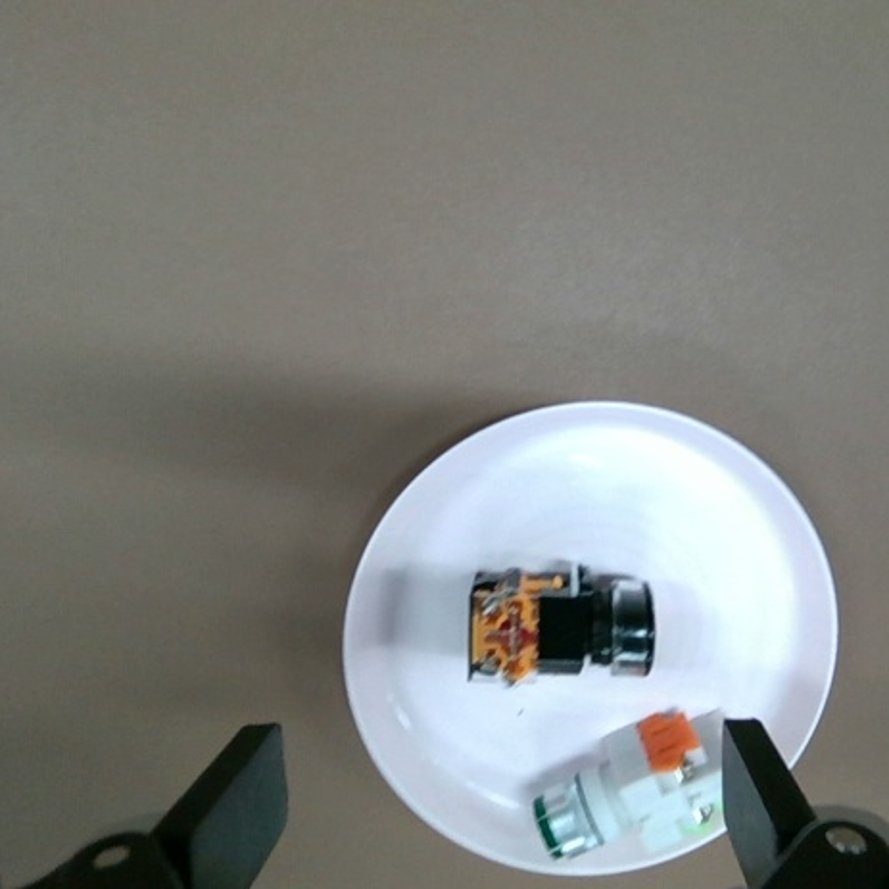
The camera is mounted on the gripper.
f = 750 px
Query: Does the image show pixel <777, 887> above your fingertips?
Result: no
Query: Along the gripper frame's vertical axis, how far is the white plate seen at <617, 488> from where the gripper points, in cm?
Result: up: 3.6 cm
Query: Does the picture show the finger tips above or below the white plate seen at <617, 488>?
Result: below
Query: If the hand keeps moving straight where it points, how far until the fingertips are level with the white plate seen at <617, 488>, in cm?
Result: 12.3 cm
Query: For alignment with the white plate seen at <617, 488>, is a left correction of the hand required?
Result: no
